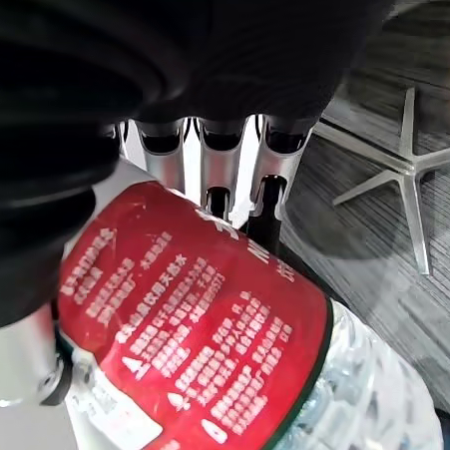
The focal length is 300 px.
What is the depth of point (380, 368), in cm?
8.1
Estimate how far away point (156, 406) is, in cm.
6.8
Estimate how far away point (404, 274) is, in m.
0.689
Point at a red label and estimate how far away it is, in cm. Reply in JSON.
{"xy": [205, 328], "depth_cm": 7.4}
